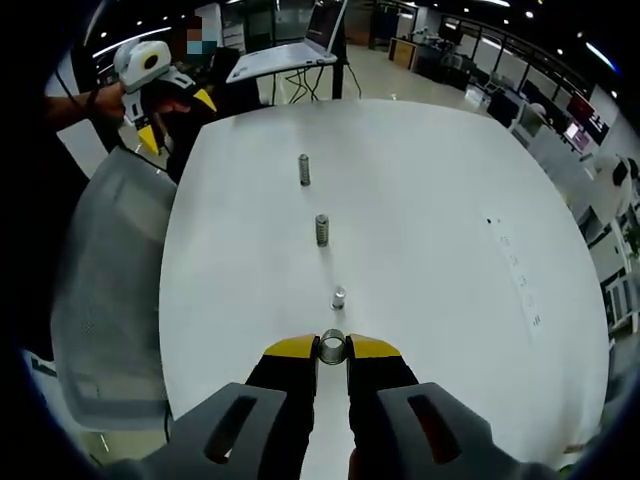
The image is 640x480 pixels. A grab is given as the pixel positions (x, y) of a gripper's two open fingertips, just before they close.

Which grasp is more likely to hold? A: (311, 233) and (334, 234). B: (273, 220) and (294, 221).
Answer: A

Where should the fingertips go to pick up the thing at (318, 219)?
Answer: [[312, 252], [331, 215]]

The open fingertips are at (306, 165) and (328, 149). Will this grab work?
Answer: No

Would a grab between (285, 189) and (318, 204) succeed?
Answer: No

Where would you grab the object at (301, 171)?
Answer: [[293, 173], [315, 171]]

